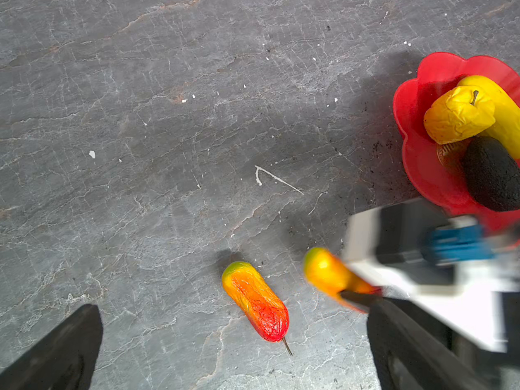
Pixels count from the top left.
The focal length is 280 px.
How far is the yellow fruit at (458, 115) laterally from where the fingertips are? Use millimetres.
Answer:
Right by 282 millimetres.
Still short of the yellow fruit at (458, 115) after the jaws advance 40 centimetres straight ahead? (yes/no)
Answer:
No.
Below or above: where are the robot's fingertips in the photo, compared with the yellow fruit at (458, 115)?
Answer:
Below.
